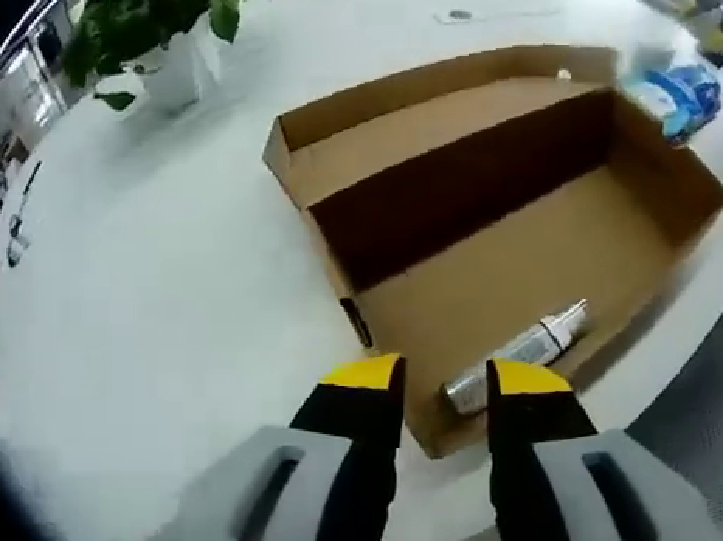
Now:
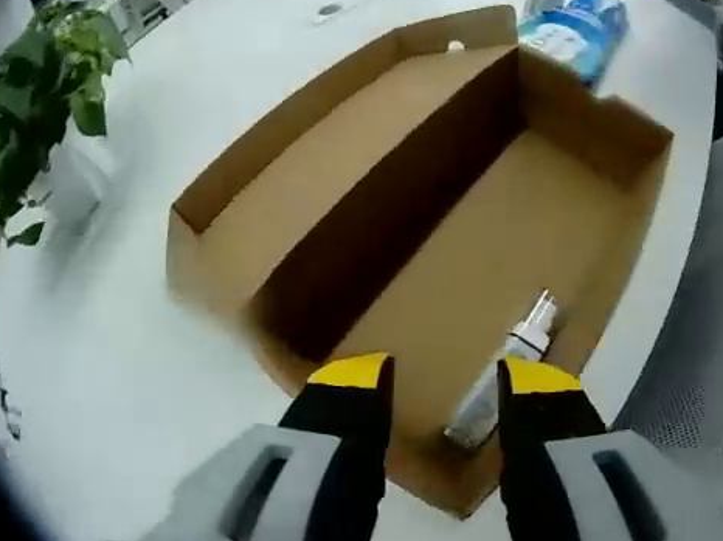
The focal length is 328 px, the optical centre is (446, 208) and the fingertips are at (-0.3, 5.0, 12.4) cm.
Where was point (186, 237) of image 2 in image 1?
[282, 148]
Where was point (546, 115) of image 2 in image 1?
[627, 157]
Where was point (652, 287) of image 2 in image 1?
[677, 334]
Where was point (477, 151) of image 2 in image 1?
[557, 167]
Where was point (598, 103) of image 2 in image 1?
[672, 151]
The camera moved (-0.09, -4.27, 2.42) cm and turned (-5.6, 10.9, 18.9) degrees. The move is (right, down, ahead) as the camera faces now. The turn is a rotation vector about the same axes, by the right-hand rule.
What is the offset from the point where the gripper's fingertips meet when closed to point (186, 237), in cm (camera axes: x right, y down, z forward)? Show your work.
In image 1: (282, 148)
Lens distortion: too large to triangulate
Depth by eye ≈ 19.8 cm
Right of the camera ≈ -20.5 cm
Down from the camera ≈ 2.3 cm
From the fingertips = (right, down, depth) − fingertips = (-20.5, 2.3, 19.8) − (-0.3, 5.0, 12.4) = (-20.2, -2.7, 7.4) cm
Would closing now pinch that exact spot? no
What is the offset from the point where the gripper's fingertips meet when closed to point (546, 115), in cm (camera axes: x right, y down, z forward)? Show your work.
In image 1: (627, 157)
Lens distortion: too large to triangulate
Depth by eye ≈ 28.6 cm
Right of the camera ≈ 9.3 cm
Down from the camera ≈ -8.6 cm
From the fingertips = (right, down, depth) − fingertips = (9.3, -8.6, 28.6) − (-0.3, 5.0, 12.4) = (9.6, -13.6, 16.2) cm
Would closing now pinch that exact spot? no
